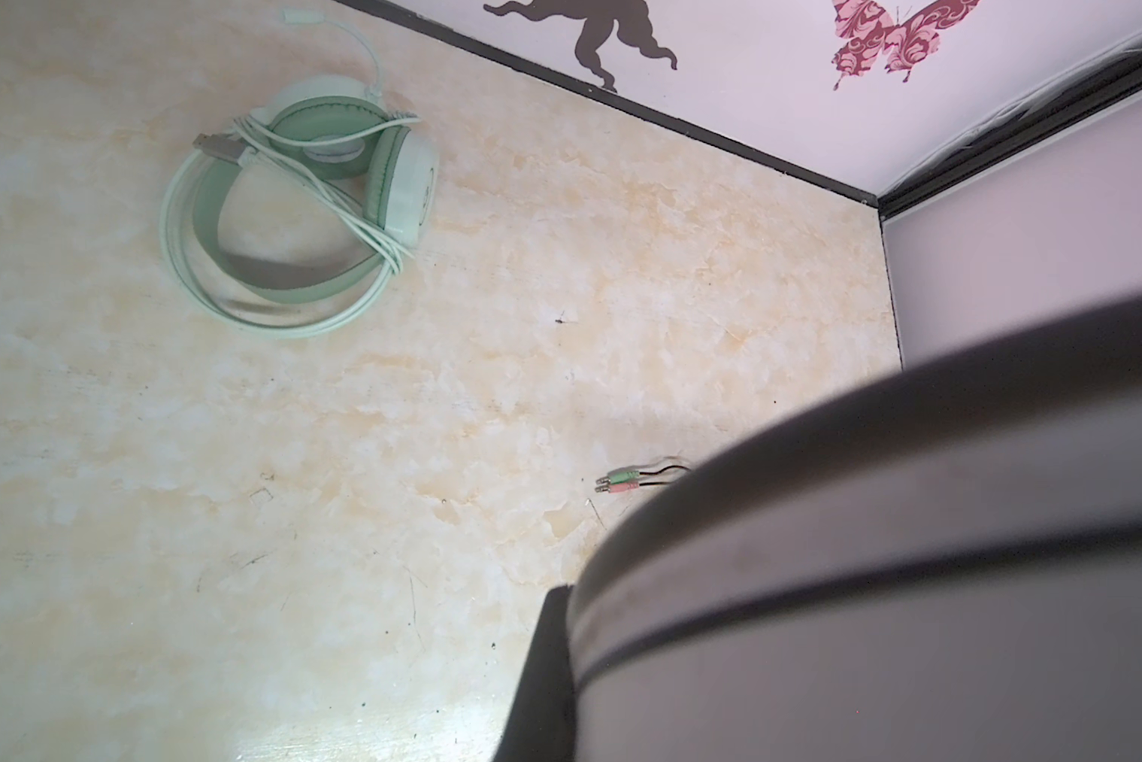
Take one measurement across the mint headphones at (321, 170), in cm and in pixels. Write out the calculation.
Real span: about 23.0 cm
Edges: (222, 318), (381, 82)
Span in pixels = sqrt((381 - 222)^2 + (318 - 82)^2) = 285 px
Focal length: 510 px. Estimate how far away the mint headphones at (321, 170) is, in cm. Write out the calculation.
Distance = focal length * real span / span in pixels = 510 * 23.0 / 285 = 41.2 cm
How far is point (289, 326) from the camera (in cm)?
44.3
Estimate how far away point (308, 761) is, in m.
0.38
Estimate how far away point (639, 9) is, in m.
0.60
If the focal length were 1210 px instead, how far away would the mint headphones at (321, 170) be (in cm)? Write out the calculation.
Distance = focal length * real span / span in pixels = 1210 * 23.0 / 285 = 97.6 cm
